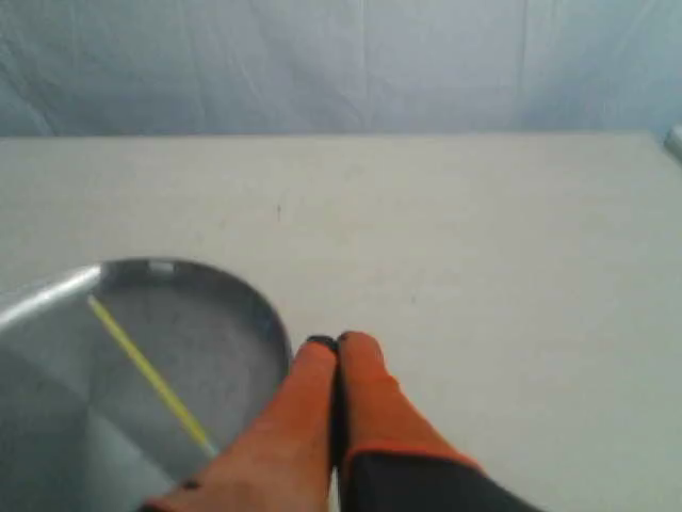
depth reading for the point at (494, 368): 0.353 metres
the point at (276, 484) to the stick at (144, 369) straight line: 0.324 metres
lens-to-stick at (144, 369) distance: 0.356 metres
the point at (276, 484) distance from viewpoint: 0.063 metres
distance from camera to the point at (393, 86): 0.717 metres
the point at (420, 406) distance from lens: 0.330 metres
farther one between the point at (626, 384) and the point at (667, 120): the point at (667, 120)
